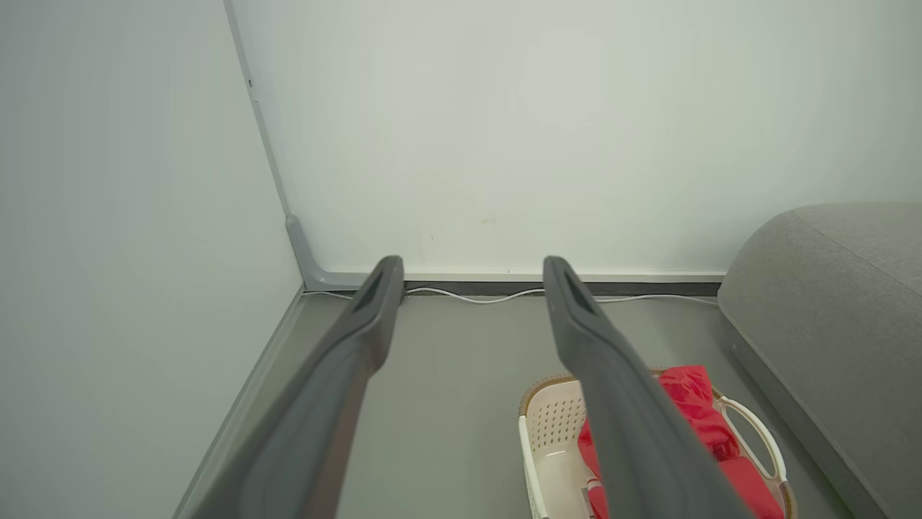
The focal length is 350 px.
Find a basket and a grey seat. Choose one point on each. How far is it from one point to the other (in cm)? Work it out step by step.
Basket: pixel (552, 409), depth ≈ 47.2 cm
Grey seat: pixel (821, 289), depth ≈ 44.0 cm
Offset across the image ≈ 38.9 cm
Depth offset = 47.2 - 44.0 = 3.2 cm
Total distance = sqrt(offset across the image^2 + depth offset^2) = sqrt(38.9^2 + 3.2^2) = 39.0 cm
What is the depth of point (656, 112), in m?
0.59
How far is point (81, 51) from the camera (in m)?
0.29
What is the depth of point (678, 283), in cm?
77.8
